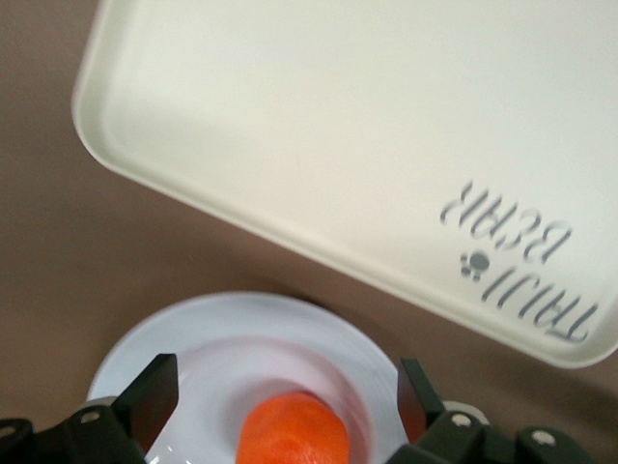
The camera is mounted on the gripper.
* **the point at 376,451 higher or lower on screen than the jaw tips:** lower
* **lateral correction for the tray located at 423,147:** right
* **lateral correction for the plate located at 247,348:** left
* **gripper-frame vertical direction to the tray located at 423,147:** up
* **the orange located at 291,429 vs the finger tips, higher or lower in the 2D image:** lower
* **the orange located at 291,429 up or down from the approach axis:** down
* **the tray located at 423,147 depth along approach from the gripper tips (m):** 0.08
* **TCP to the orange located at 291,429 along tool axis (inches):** 2
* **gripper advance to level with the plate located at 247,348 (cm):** 8
